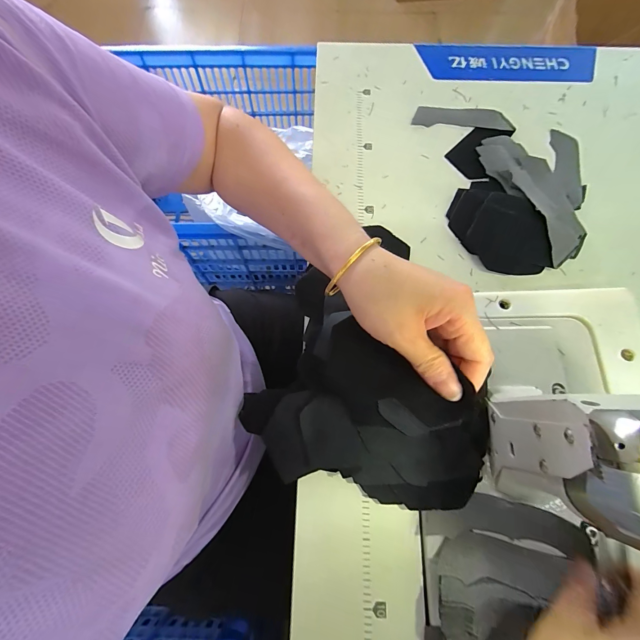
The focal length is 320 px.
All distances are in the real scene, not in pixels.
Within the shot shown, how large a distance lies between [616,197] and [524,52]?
269 millimetres

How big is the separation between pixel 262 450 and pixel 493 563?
0.259 m

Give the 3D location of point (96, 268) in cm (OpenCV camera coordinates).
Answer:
(-11.3, -2.6, 16.2)

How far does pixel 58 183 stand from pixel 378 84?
1.493 feet

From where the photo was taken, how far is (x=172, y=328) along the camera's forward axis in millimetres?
185

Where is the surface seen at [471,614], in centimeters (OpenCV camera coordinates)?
(11.4, 22.1, 25.5)

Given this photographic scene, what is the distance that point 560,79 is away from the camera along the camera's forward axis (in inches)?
18.60

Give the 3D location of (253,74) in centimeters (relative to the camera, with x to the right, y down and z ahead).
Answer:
(-15.7, -58.0, 73.6)

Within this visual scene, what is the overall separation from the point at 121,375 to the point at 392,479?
238 millimetres

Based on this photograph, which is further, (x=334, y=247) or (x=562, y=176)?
(x=562, y=176)

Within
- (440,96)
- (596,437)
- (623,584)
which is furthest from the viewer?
(440,96)

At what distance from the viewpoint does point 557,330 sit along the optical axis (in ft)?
1.094

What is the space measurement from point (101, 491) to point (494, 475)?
298mm

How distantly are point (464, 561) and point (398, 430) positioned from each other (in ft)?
0.376

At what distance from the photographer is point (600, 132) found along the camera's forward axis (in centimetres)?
43.1

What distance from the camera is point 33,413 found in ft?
0.479

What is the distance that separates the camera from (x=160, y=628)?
0.482 metres

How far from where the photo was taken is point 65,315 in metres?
0.153

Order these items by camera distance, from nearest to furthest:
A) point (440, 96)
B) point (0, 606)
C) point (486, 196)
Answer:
1. point (0, 606)
2. point (486, 196)
3. point (440, 96)

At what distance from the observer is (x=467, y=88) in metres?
0.452

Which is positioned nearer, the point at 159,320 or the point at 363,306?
the point at 159,320

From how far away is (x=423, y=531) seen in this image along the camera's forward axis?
292 mm

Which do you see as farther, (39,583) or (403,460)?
(403,460)
